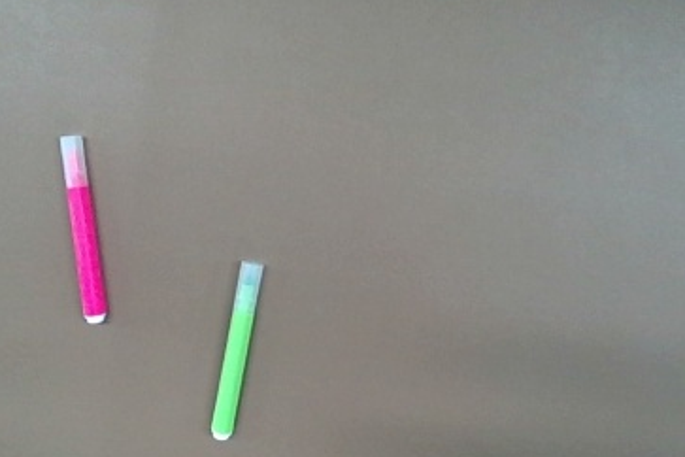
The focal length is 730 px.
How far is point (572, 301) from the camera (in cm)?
50.6
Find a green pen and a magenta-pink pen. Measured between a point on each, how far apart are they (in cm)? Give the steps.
Green pen: at (253, 270), depth ≈ 51.4 cm
Magenta-pink pen: at (89, 270), depth ≈ 51.6 cm
Gap across the image ≈ 11.6 cm
Depth gap = 51.6 − 51.4 = 0.2 cm
Straight-line distance = √(gap across the image² + depth gap²) = √(11.6² + 0.2²) = 11.6 cm
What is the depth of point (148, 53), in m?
0.50
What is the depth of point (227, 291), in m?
0.52
